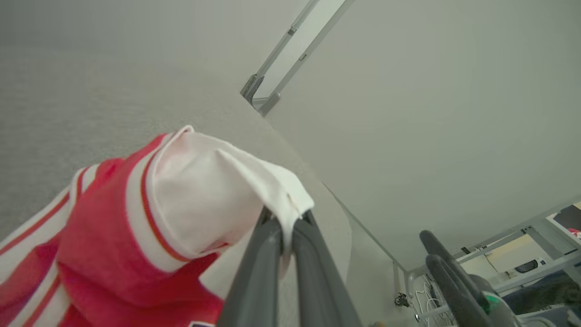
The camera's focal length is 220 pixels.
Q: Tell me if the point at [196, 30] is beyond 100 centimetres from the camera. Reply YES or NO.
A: NO
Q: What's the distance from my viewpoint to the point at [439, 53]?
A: 76.0 centimetres
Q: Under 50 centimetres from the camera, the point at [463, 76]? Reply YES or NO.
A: NO
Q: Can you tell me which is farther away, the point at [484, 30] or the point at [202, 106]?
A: the point at [484, 30]
